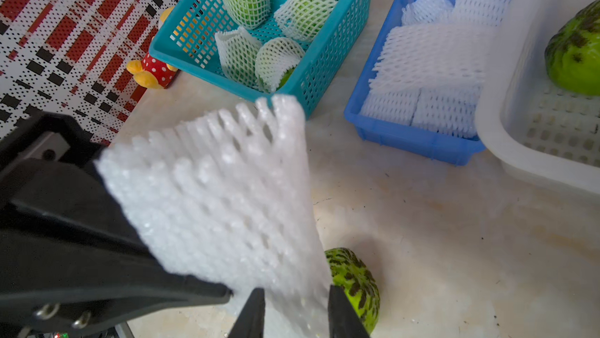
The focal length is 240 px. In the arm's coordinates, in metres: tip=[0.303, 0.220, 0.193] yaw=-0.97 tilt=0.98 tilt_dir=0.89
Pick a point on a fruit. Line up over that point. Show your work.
Fruit: at (350, 273)
Where the gripper would land: (360, 299)
Gap right in the image ≈ 0.003 m
Gap up in the image ≈ 0.019 m
Image right, in the arm's axes = (cos(yaw), sin(yaw)) = (cos(-0.97), sin(-0.97)) = (0.565, -0.825)
Image up, in the arm's axes = (-sin(yaw), cos(yaw)) = (0.825, 0.565)
Move = gap right × image right + gap up × image up = 0.003 × (0.565, -0.825) + 0.019 × (0.825, 0.565) = (0.017, 0.008) m
Goal = tip + move = (0.303, 0.220) + (0.017, 0.008) = (0.320, 0.228) m
Length of the move = √(0.017² + 0.008²) = 0.019 m
Already lined up (within 0.02 m)? 0.019 < 0.02, so yes
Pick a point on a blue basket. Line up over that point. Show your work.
Blue basket: at (436, 142)
Where the gripper would land: (360, 299)
Gap right in the image ≈ 0.093 m
Gap up in the image ≈ 0.121 m
Image right, in the arm's axes = (cos(yaw), sin(yaw)) = (cos(-0.97), sin(-0.97)) = (0.565, -0.825)
Image up, in the arm's axes = (-sin(yaw), cos(yaw)) = (0.825, 0.565)
Move = gap right × image right + gap up × image up = 0.093 × (0.565, -0.825) + 0.121 × (0.825, 0.565) = (0.152, -0.008) m
Goal = tip + move = (0.303, 0.220) + (0.152, -0.008) = (0.455, 0.212) m
Length of the move = √(0.152² + (-0.008)²) = 0.152 m
Already lined up (within 0.02 m)? 0.152 ≥ 0.02, so no
